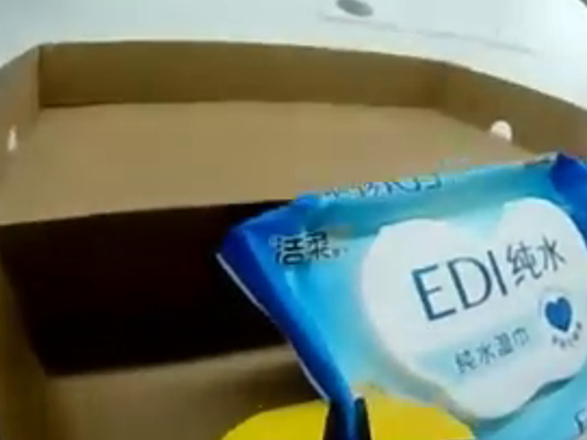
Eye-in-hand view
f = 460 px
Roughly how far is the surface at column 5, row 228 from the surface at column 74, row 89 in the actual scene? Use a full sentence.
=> As the crow flies, the surface at column 5, row 228 to the surface at column 74, row 89 is 15.0 cm.
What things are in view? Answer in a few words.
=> Cardboard box, blue wipes pack, yellow gripper tips, white surface
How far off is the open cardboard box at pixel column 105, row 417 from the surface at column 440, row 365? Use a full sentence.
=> The straight-line distance between the surface at column 440, row 365 and the open cardboard box at pixel column 105, row 417 is 14.9 cm.
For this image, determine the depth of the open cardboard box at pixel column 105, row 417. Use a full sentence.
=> The distance from the camera to the open cardboard box at pixel column 105, row 417 comes out to 18.2 cm.
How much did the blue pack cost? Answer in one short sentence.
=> I can't tell the pack's price from the photo.
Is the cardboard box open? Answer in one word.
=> Yes
